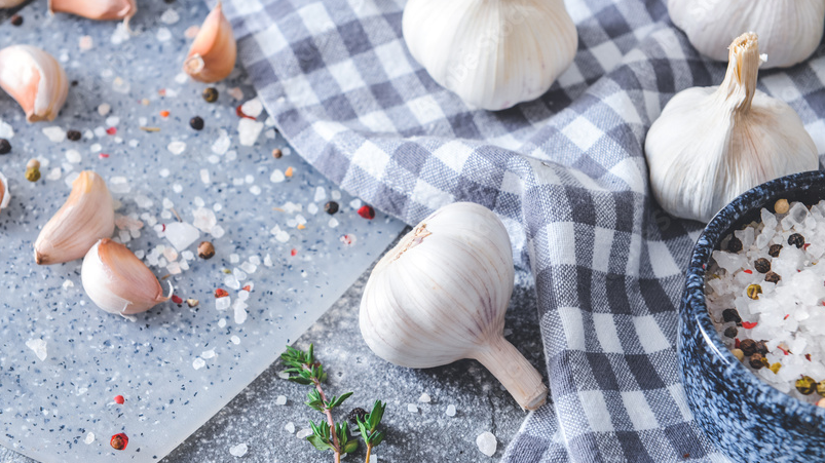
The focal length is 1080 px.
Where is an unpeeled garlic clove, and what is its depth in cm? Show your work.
Pixel: (77, 222)
Opposite edges: (44, 264), (106, 184)
Apparent size = sqrt((106 - 44)^2 + (264 - 184)^2) = 101 px
Physical size ≈ 3.0 cm
Distance = focal length * physical size / apparent size = 1080 * 3.0 / 101 = 32.1 cm
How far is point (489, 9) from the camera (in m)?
0.32
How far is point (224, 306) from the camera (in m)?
0.32
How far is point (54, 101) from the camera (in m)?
0.35
